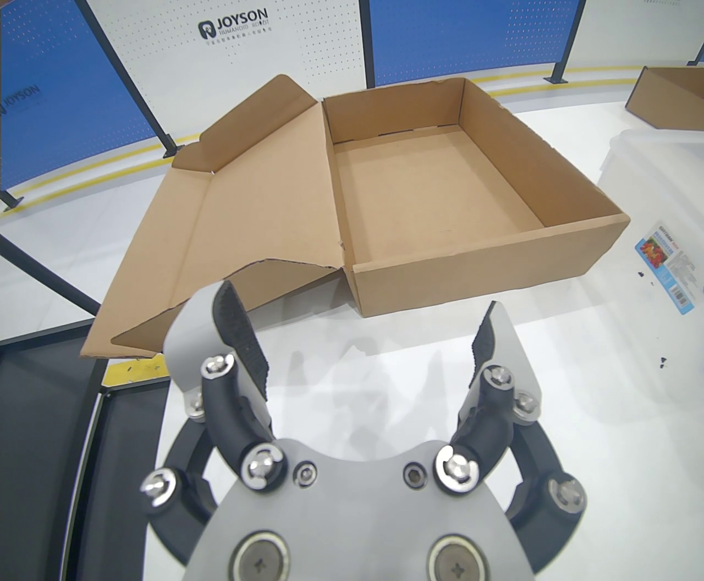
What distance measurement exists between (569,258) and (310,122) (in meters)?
0.317

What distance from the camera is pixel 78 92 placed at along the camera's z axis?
1360mm

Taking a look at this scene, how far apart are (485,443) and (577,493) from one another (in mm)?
28

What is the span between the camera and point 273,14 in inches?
51.35

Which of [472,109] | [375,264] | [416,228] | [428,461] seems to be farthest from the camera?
[472,109]

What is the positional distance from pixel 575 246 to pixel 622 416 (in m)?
0.128

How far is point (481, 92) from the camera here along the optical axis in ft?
1.069

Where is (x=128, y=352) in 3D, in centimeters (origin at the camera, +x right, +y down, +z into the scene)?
(-19.8, 5.6, 23.3)

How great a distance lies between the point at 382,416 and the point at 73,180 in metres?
2.750

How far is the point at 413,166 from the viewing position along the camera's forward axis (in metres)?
0.353

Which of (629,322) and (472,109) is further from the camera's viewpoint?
(472,109)

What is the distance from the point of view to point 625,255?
237 mm

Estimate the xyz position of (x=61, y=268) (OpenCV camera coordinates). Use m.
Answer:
(-1.372, -0.112, 1.188)

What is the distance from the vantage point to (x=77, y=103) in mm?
1410

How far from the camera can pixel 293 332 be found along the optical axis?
0.248 m

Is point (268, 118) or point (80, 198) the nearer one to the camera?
point (268, 118)

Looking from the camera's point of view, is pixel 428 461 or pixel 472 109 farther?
pixel 472 109

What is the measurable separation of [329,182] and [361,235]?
7.3 centimetres

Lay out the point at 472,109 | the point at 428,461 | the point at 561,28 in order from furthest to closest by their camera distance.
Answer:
1. the point at 561,28
2. the point at 472,109
3. the point at 428,461

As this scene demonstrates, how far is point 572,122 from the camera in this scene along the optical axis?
0.378 metres

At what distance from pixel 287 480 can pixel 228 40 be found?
2037 mm

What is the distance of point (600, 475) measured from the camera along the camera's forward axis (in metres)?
0.156

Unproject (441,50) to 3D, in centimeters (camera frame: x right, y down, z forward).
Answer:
(59.3, -148.1, 153.1)
